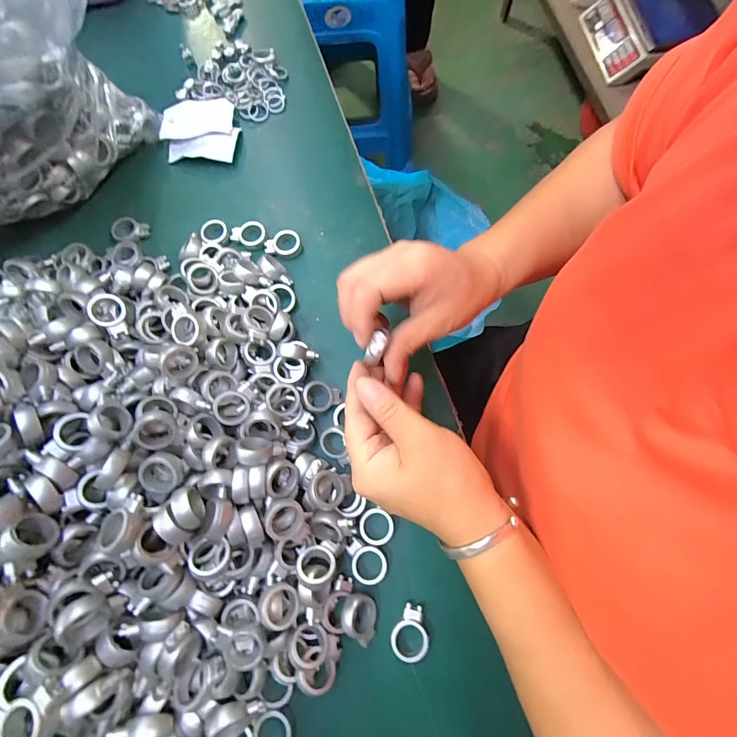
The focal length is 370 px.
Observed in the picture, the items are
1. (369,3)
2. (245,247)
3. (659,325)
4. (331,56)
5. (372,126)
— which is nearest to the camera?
(659,325)

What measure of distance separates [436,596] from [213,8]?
67.3cm

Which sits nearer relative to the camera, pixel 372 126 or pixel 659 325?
pixel 659 325

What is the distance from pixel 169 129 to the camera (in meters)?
0.39

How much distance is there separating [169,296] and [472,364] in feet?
1.02

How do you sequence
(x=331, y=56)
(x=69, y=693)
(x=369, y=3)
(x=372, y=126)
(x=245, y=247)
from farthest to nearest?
(x=331, y=56)
(x=372, y=126)
(x=369, y=3)
(x=245, y=247)
(x=69, y=693)

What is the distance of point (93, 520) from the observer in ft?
0.79

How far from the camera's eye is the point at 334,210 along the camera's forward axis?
0.37 m

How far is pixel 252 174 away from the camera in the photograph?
0.38 metres

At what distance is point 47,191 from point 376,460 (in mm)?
377

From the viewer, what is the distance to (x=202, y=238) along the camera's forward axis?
35.0 centimetres

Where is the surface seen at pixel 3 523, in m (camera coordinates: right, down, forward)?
(-0.207, 0.088, 0.207)

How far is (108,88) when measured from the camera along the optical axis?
36.8cm

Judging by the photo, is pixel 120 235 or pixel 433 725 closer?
pixel 433 725

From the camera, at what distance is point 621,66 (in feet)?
3.20

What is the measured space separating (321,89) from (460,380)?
14.29 inches

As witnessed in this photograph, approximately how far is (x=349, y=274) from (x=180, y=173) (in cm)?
27.4

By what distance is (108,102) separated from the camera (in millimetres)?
362

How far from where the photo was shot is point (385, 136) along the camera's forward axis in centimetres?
110.4

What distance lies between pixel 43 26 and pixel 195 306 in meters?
0.20

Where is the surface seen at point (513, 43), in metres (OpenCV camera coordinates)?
(0.509, -1.143, 1.286)

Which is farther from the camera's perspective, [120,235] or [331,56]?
[331,56]

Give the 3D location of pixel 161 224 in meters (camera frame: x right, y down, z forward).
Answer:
(-0.207, -0.144, 0.365)
